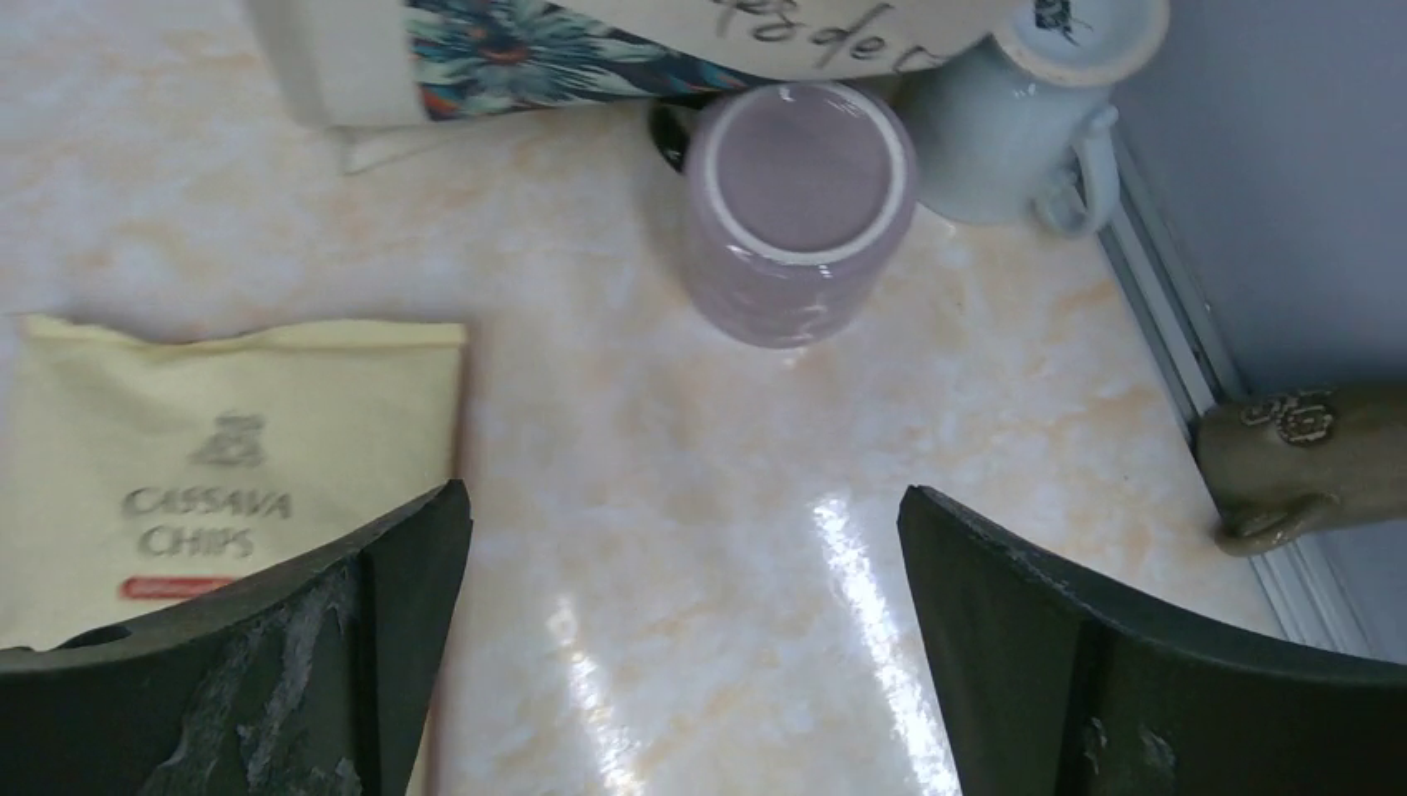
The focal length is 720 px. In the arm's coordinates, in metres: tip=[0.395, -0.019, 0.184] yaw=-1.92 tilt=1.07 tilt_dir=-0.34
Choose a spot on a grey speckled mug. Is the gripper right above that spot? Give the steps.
Grey speckled mug: pixel (798, 166)
Going straight down, the gripper lands at: (696, 526)
Gap right in the picture ≈ 0.037 m
Gap up in the picture ≈ 0.122 m
Picture right, in the arm's axes = (cos(yaw), sin(yaw)) = (cos(-1.92), sin(-1.92)) = (-0.342, -0.940)
Picture up, in the arm's axes = (-sin(yaw), cos(yaw)) = (0.940, -0.342)
Move = gap right × picture right + gap up × picture up = 0.037 × (-0.342, -0.940) + 0.122 × (0.940, -0.342) = (0.102, -0.077) m
Target = tip + move = (0.395, -0.019) + (0.102, -0.077) = (0.497, -0.096) m
Length of the move = √(0.102² + (-0.077)²) = 0.128 m
Lined up (within 0.02 m)? 0.128 ≥ 0.02, so no
